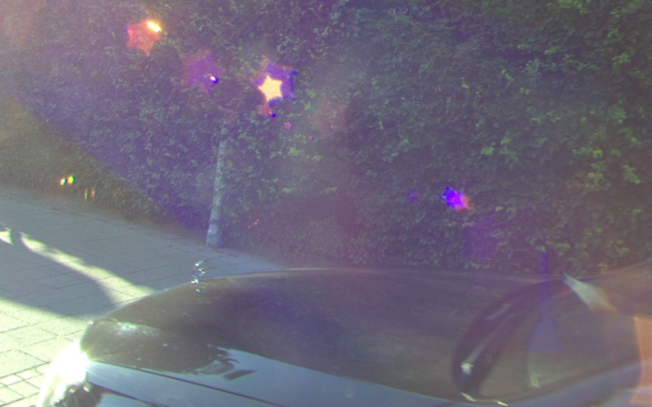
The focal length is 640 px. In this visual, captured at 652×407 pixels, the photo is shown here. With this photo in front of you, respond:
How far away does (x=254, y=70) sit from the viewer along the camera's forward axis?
6613 mm

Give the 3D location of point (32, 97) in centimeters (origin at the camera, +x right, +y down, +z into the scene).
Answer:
(-400, -139, 868)

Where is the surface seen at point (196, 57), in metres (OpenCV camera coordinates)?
(-1.45, -1.58, 7.08)

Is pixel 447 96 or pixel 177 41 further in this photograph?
pixel 177 41

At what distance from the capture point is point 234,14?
22.7ft

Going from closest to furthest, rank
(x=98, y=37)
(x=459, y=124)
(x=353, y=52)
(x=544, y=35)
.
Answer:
(x=544, y=35) < (x=459, y=124) < (x=353, y=52) < (x=98, y=37)

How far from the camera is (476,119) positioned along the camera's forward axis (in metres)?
5.44

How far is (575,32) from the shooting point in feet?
15.9

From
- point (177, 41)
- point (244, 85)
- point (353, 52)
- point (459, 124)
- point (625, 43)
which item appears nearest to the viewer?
point (625, 43)

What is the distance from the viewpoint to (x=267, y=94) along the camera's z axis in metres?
6.59

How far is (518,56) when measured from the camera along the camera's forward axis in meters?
5.35

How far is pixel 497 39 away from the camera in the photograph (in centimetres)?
531

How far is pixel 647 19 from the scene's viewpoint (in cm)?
463

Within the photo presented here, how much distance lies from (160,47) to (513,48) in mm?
3913

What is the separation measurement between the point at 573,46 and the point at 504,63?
581mm

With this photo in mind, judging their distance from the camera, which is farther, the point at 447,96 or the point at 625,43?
the point at 447,96

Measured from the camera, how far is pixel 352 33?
615 cm

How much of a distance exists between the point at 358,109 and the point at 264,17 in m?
1.41

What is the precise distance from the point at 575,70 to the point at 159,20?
4.63 m

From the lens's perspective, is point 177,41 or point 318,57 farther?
point 177,41

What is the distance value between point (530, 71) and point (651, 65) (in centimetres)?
85

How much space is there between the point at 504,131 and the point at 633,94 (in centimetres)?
102

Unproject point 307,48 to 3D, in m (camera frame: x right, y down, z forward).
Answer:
(-0.18, -1.51, 6.37)
